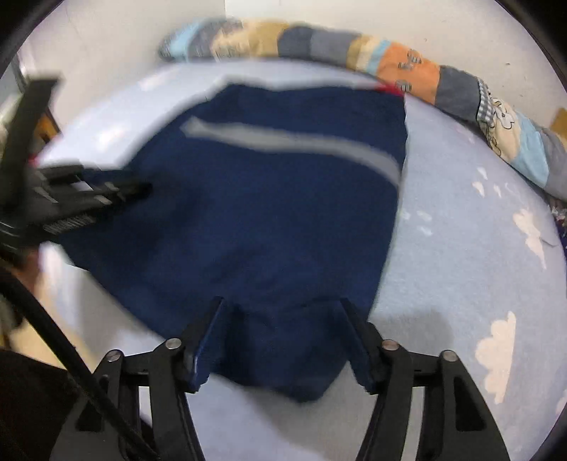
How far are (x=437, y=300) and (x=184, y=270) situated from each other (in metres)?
0.213

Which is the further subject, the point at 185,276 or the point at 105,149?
the point at 105,149

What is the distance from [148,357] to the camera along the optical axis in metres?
0.066

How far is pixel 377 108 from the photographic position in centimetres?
21.3

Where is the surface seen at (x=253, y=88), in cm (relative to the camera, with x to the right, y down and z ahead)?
(-3.7, -21.4, 24.2)

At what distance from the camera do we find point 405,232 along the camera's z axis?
19.3 cm

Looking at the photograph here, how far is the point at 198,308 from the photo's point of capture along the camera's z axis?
0.434ft

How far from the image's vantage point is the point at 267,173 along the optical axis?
163 mm

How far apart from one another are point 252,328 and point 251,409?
7.0 centimetres

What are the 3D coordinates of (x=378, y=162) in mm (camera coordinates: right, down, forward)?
(86, -72, 168)

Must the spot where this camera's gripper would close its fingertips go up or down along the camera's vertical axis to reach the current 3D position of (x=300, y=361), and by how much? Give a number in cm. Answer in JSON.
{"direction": "down", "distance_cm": 3.1}

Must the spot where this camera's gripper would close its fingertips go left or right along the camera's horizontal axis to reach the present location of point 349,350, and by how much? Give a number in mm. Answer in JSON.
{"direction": "right", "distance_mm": 30}

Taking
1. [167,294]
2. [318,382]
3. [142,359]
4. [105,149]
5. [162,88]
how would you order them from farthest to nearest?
[162,88]
[105,149]
[167,294]
[318,382]
[142,359]

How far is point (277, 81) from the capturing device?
0.397 m

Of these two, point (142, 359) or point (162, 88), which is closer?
point (142, 359)

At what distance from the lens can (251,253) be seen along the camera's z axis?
5.46 inches

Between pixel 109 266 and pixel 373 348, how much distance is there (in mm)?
194

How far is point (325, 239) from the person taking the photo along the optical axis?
0.140 meters

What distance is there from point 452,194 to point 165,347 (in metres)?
0.341

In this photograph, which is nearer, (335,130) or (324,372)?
(324,372)

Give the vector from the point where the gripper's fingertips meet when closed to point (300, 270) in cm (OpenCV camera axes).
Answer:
(1.1, -2.1, 0.3)

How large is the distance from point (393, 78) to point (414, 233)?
20.25 inches

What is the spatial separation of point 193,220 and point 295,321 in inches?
3.96

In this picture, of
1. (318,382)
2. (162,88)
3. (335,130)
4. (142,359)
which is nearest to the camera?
(142,359)

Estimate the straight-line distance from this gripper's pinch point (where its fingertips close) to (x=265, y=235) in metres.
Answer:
0.046

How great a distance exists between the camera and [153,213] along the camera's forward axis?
0.154 meters

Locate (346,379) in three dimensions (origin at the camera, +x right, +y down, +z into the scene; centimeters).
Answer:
(4.8, 9.9, 13.4)
